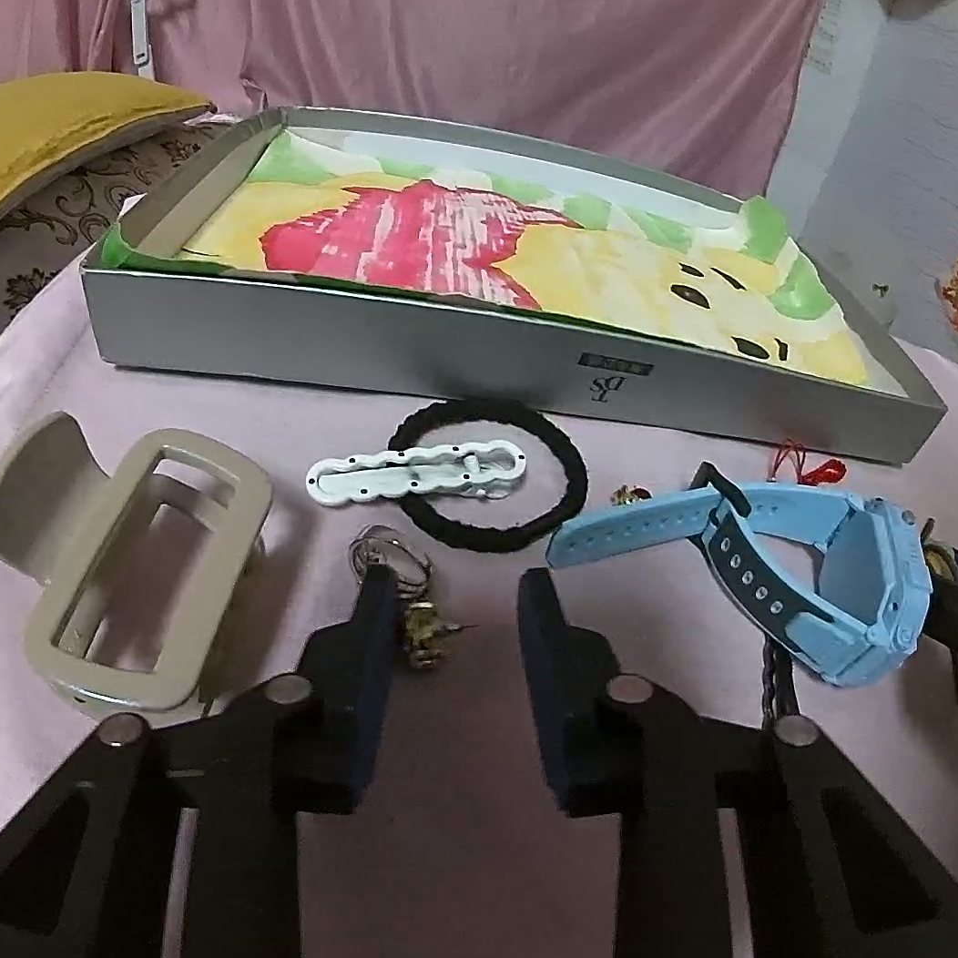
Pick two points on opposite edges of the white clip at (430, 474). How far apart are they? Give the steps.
Physical size: about 5.7 cm
Endpoints: (306, 485), (525, 466)
Size in pixels = sqrt((525 - 306)^2 + (485 - 466)^2) = 220 px
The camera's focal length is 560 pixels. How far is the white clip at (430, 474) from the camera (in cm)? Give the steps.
Depth = focal length * physical size / size in pixels = 560 * 5.7 / 220 = 14.5 cm
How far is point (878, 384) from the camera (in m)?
0.23
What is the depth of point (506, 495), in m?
0.15
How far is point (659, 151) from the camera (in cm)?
114.1
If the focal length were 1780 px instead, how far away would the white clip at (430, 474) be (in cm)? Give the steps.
Depth = focal length * physical size / size in pixels = 1780 * 5.7 / 220 = 46.1 cm
